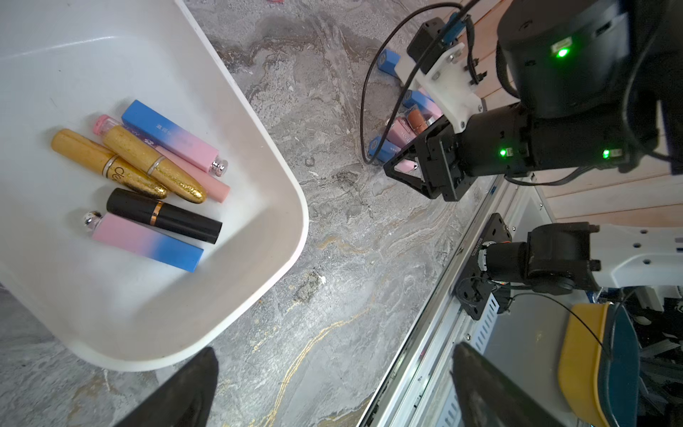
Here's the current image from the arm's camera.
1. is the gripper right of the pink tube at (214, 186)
yes
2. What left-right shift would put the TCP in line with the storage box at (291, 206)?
3.8 cm to the left
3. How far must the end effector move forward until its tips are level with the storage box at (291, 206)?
13.2 cm
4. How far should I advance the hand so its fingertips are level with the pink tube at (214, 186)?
14.1 cm
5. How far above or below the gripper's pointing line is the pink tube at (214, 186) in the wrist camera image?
1.5 cm up
